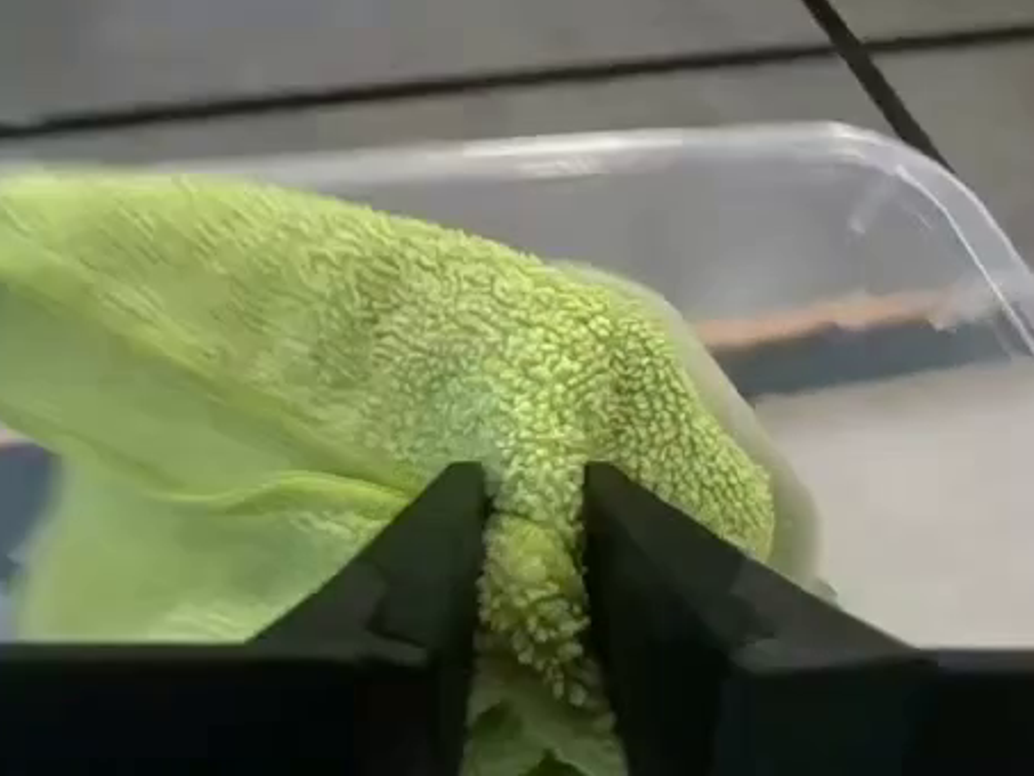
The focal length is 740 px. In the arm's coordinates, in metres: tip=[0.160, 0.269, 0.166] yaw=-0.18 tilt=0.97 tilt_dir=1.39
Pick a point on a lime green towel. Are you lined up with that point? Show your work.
Lime green towel: at (530, 605)
Spot straight below the gripper: (536, 500)
Error right in the image ~ -0.002 m
Error up in the image ~ -0.021 m
Image right, in the arm's axes = (cos(yaw), sin(yaw)) = (cos(-0.18), sin(-0.18)) = (0.984, -0.179)
Image up, in the arm's axes = (-sin(yaw), cos(yaw)) = (0.179, 0.984)
Move = error right * image right + error up * image up = -0.002 * (0.984, -0.179) + (-0.021) * (0.179, 0.984) = (-0.006, -0.020) m
Goal = tip + move = (0.160, 0.269) + (-0.006, -0.020) = (0.154, 0.249) m
Distance to move = sqrt((-0.006)**2 + (-0.020)**2) = 0.021 m
Lined up (within 0.02 m)? 0.021 >= 0.02, so no
